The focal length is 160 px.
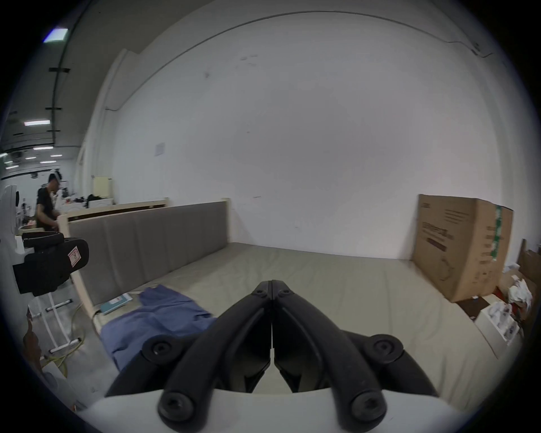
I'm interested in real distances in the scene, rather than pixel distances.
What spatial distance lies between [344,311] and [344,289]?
0.166 m

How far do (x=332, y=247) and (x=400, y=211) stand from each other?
58.3 cm

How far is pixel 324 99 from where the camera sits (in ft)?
3.151

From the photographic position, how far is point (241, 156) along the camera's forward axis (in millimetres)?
1255

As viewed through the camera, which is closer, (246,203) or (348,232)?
(348,232)

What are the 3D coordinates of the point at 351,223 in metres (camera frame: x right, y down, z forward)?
(0.581, 0.047, 1.049)

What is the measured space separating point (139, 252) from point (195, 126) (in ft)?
4.498

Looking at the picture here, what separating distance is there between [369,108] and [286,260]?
1.271 metres

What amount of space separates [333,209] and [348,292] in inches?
23.83

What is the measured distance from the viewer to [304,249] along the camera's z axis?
1189 millimetres

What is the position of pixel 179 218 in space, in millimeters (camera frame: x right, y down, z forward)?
(-523, 12, 827)

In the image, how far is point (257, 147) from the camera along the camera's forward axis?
1196 millimetres

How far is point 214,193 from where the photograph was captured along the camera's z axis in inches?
54.85

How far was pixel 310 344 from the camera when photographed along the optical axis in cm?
5.1

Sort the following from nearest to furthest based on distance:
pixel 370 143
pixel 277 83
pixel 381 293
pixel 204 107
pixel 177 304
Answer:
pixel 177 304 → pixel 381 293 → pixel 370 143 → pixel 277 83 → pixel 204 107

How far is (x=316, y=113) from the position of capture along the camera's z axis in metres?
1.004

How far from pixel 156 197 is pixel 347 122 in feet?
7.332

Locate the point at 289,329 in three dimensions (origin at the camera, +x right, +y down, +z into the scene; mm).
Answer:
(10, 58, 69)

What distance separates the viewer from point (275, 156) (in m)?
1.162

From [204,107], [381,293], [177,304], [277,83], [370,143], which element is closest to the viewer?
[177,304]

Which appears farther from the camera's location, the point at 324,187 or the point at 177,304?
the point at 324,187

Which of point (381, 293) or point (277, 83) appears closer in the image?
point (381, 293)

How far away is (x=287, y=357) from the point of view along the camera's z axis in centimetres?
7.2
